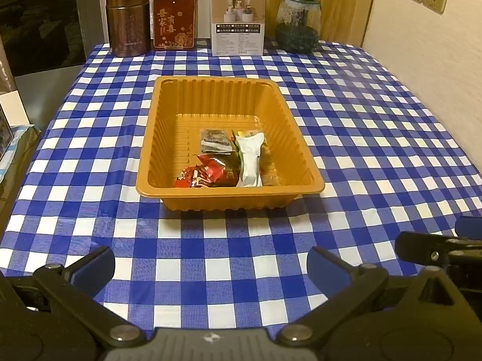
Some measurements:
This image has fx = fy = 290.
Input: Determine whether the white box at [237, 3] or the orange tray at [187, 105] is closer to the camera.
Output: the orange tray
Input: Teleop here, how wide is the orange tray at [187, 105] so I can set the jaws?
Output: 0.215 m
